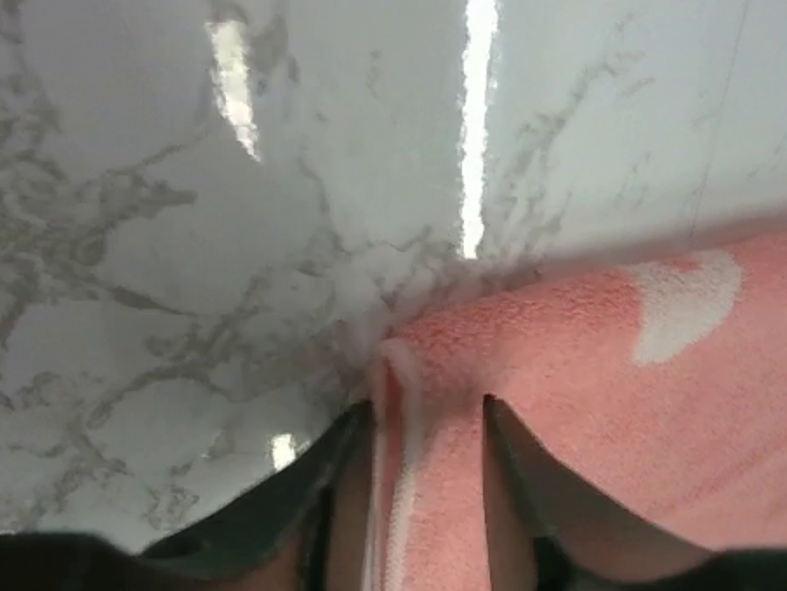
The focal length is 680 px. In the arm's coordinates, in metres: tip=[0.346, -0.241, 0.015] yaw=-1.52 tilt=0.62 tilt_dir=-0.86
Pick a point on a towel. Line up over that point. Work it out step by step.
Towel: pixel (716, 388)
Where the gripper would land: (422, 416)
Gap right in the image ≈ 0.100 m
Gap up in the image ≈ -0.026 m (measured in the arm's xy plane; from this camera angle, the point appears above the landing spot)
Image right, in the arm's axes = (cos(yaw), sin(yaw)) = (cos(-1.52), sin(-1.52)) = (0.051, -0.999)
Image up, in the arm's axes = (-sin(yaw), cos(yaw)) = (0.999, 0.051)
Move = gap right × image right + gap up × image up = 0.100 × (0.051, -0.999) + (-0.026) × (0.999, 0.051) = (-0.021, -0.101) m
New position = tip + move = (0.346, -0.241) + (-0.021, -0.101) = (0.325, -0.342) m
Distance to move = √((-0.021)² + (-0.101)²) = 0.103 m
Lined up before the move (within 0.02 m)? 0.103 ≥ 0.02, so no
